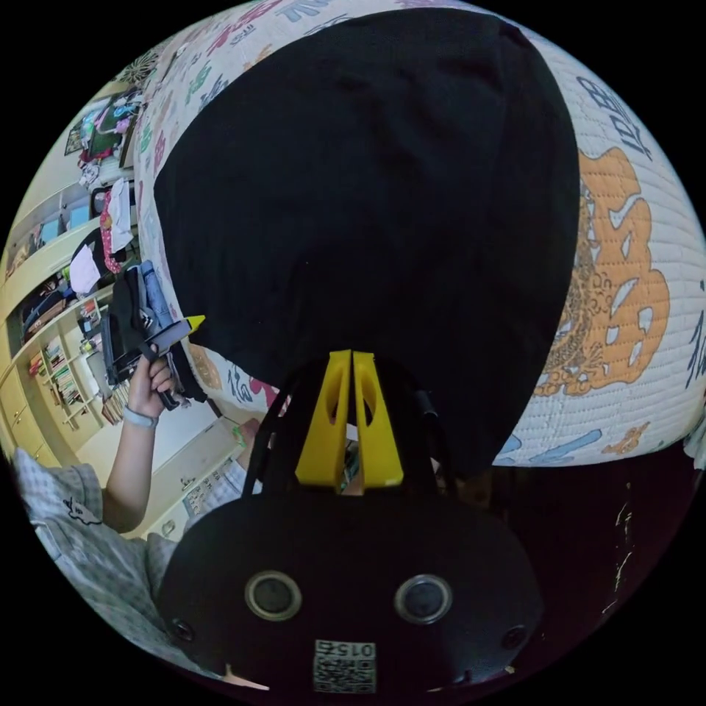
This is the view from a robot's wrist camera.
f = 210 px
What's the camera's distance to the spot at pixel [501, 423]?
4.8in
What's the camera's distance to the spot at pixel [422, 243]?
3.9in
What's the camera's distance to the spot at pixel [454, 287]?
4.0in
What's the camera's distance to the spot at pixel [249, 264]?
6.6in
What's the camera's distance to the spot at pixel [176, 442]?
70.6in
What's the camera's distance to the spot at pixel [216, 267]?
7.8in
